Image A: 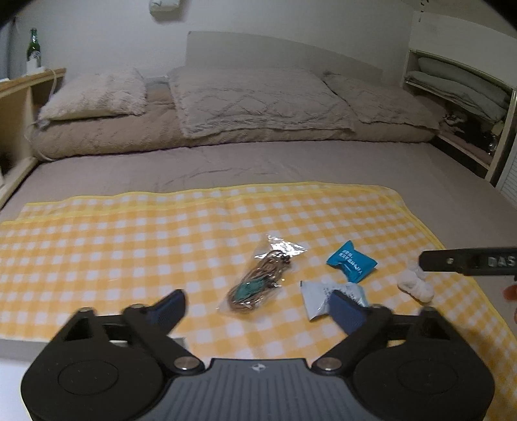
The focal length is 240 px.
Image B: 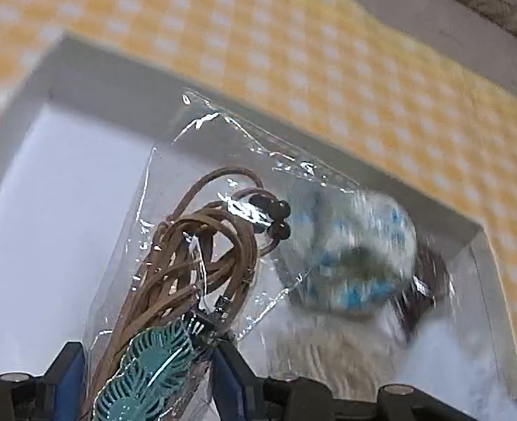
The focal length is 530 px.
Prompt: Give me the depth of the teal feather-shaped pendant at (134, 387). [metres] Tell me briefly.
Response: Its depth is about 0.129 m.

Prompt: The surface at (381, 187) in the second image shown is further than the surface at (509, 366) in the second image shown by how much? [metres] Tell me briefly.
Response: The surface at (381, 187) in the second image shown is farther by 0.044 m.

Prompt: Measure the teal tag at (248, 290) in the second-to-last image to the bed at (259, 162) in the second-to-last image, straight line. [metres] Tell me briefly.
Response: Roughly 0.427 m.

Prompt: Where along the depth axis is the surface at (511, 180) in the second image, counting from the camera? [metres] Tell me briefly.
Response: The camera is 0.535 m from the surface at (511, 180) in the second image.

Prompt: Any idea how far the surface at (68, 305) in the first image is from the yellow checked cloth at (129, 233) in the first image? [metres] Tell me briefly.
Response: Roughly 0.170 m in a straight line.

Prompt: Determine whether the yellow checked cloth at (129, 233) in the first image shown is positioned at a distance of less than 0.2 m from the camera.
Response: no

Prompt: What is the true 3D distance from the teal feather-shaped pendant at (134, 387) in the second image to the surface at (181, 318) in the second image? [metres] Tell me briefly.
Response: Close to 0.025 m.

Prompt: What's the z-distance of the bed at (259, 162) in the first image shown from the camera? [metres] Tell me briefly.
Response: 0.643 m or so.

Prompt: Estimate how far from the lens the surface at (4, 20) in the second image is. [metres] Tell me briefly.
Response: Around 0.320 m.

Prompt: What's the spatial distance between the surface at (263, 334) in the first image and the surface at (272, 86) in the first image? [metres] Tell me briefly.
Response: My estimate is 0.866 m.

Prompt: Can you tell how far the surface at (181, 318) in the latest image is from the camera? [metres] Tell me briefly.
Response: 0.146 m from the camera.

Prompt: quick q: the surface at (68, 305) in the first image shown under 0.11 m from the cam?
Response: no

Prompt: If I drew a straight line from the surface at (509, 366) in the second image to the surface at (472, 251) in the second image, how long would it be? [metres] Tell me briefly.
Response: It's about 0.094 m.

